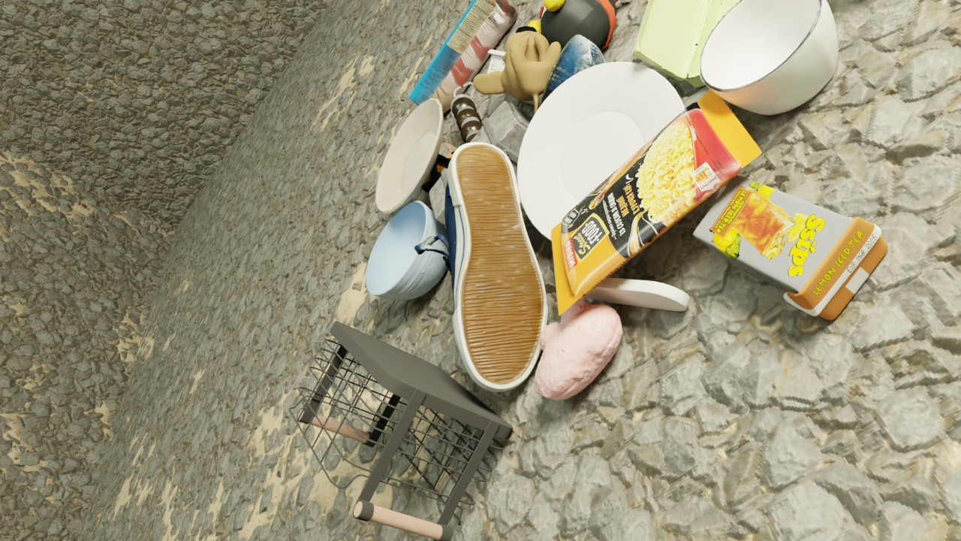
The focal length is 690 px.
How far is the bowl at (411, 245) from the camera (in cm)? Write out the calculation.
Endpoints: (408, 203), (408, 300)
True size ≈ 14.0 cm
Apparent size = 300 − 203 = 97 px
Distance = focal length × true size / apparent size = 690 × 14.0 / 97 = 99.6 cm
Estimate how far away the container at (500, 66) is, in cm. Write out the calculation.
Endpoints: (487, 53), (539, 98)
True size ≈ 9.7 cm
Apparent size = √((539 − 487)² + (98 − 53)²) = 69 px
Distance = focal length × true size / apparent size = 690 × 9.7 / 69 = 97.0 cm
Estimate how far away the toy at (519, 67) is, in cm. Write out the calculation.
Endpoints: (532, 31), (506, 93)
True size ≈ 8.5 cm
Apparent size = √((532 − 506)² + (93 − 31)²) = 67 px
Distance = focal length × true size / apparent size = 690 × 8.5 / 67 = 87.5 cm
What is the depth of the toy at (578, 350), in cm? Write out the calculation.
Endpoints: (611, 307), (538, 393)
True size ≈ 11.1 cm
Apparent size = √((611 − 538)² + (393 − 307)²) = 113 px
Distance = focal length × true size / apparent size = 690 × 11.1 / 113 = 67.8 cm
